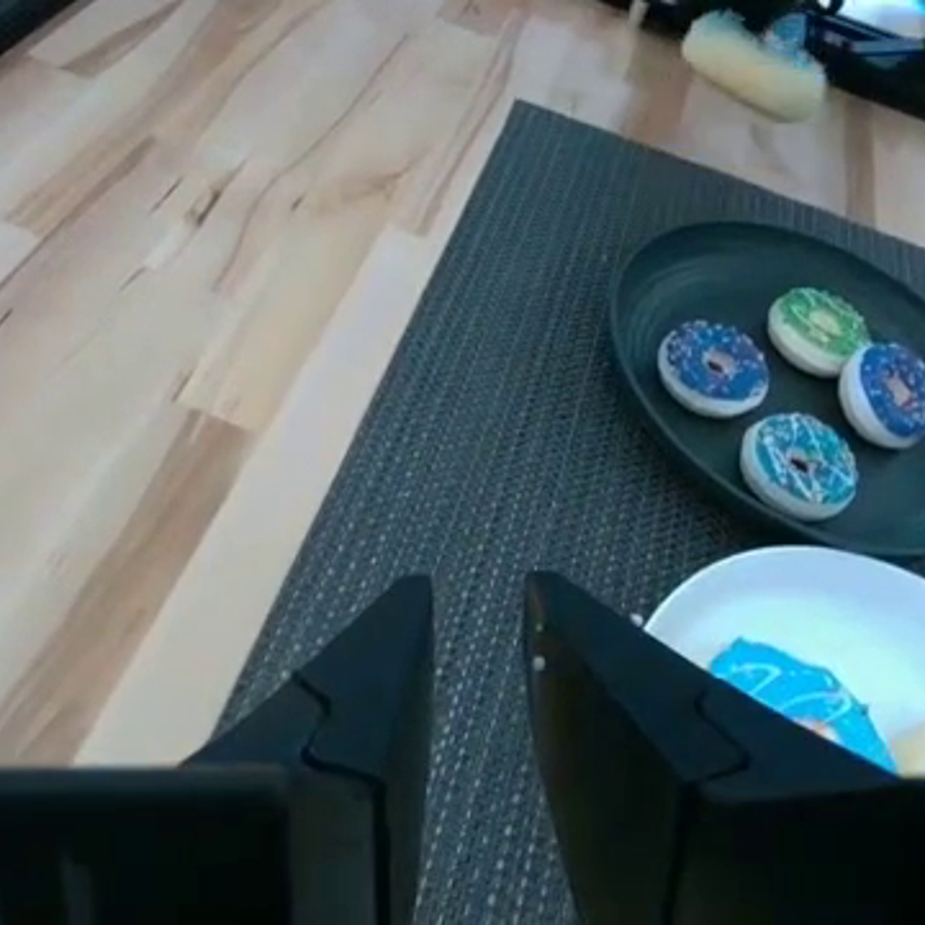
**Would the fingertips end up short of the small white-iced donut at 800,471 if the gripper moved forward exactly 20 in? Yes or no?**
no

**Gripper fixed: must the blue-iced donut at 715,371 move left to align with it? Yes or no?**
yes

**Is the black plate at 715,271 more than 10 in from the gripper's fingertips in a straight line? Yes or no?**
yes

**Gripper needs clearance from the small white-iced donut at 800,471. Right or left?**
left

**In the image, should the black plate at 715,271 move up or down to reach the small white-iced donut at 800,471?**
down

